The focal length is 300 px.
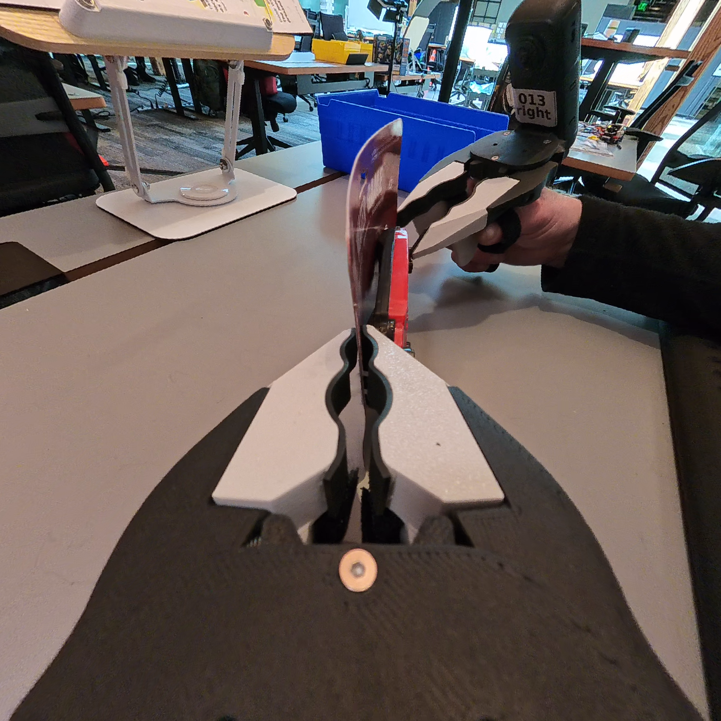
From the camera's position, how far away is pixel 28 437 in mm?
182

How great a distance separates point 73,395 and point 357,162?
9.17 inches

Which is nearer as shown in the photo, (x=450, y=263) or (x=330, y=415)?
(x=330, y=415)

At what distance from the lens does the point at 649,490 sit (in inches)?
7.78

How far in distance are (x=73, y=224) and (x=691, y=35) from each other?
8573mm

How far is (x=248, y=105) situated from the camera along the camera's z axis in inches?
89.16

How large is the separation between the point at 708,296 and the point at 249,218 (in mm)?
497

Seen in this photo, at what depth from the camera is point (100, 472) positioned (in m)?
0.172

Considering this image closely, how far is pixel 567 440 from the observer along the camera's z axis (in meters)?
0.218

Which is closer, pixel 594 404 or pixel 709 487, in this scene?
pixel 709 487

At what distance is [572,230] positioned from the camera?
289 mm

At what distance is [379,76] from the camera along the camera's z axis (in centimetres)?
257.2

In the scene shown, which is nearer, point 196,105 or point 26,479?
point 26,479

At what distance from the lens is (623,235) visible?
0.280 meters

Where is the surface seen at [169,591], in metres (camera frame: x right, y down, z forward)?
(-0.029, 0.036, 0.047)

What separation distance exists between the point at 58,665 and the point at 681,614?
0.818 feet

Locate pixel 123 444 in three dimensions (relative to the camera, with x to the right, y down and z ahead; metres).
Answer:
(-0.145, 0.051, 0.185)

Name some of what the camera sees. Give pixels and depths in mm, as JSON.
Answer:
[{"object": "card", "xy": [372, 195], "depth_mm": 145}, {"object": "toy", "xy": [398, 273], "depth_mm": 183}]
